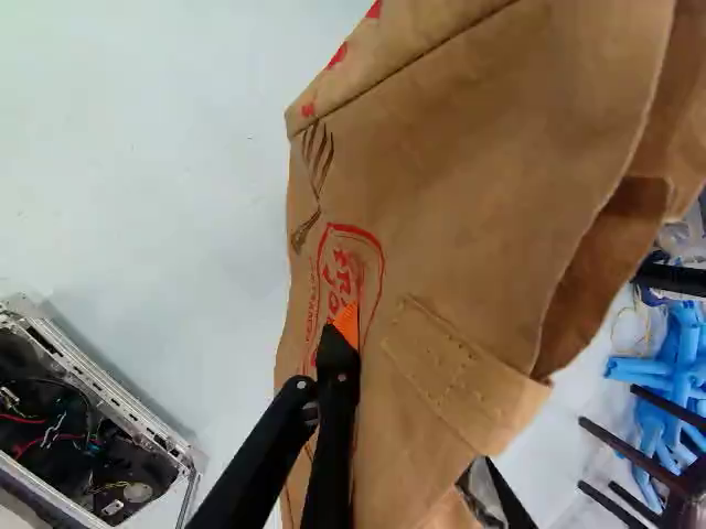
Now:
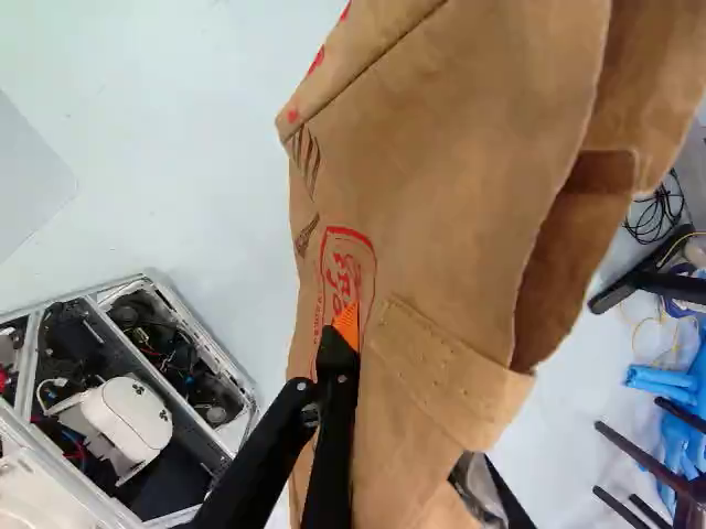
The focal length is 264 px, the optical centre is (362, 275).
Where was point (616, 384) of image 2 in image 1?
[597, 376]
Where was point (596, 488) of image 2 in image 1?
[580, 483]
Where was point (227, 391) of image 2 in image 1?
[151, 459]
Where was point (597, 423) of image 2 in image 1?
[581, 419]
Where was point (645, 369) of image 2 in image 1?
[624, 360]
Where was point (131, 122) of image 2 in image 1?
out of view
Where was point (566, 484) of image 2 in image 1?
[553, 484]
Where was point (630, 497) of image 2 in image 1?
[609, 485]
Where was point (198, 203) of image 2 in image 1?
[88, 197]
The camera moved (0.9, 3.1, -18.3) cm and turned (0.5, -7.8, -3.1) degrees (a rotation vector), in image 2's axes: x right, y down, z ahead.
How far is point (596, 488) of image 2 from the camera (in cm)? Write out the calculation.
Match in image 1: (580, 483)
Lens distortion: too large to triangulate
Depth by eye ≈ 134.3 cm
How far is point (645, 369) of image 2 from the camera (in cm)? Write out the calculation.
Match in image 1: (624, 360)
Lens distortion: too large to triangulate
Depth by eye ≈ 118.5 cm
